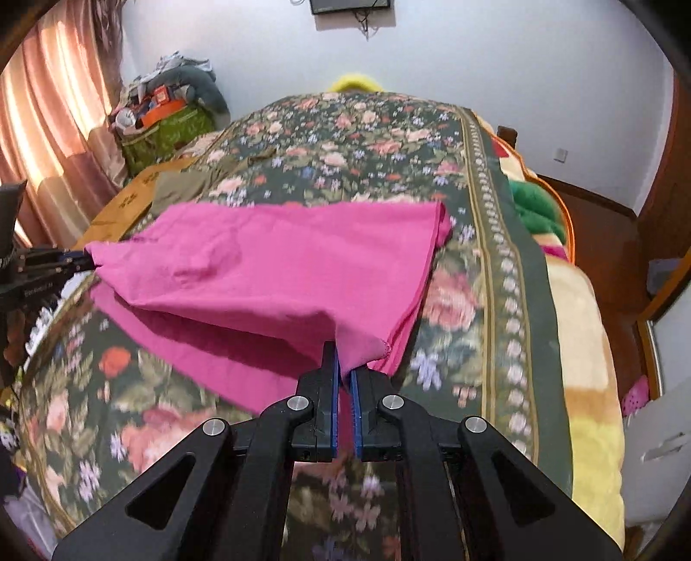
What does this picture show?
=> It shows a bedroom where a piece of fabric is being folded by grippers on a bed with a floral cover, with curtains and a pile of belongings in the background.
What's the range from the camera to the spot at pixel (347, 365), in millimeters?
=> 102 millimetres
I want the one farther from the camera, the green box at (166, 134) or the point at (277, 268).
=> the green box
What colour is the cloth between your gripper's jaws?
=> The cloth is bright pink.
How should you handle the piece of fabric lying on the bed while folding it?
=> Grip it lightly by its edges and move it slowly so that it doesn't bunch up or snag.
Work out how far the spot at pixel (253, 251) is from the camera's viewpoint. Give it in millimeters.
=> 252 millimetres
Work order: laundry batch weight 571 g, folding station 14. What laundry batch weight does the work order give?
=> The work order gives a laundry batch weight of 571 g.
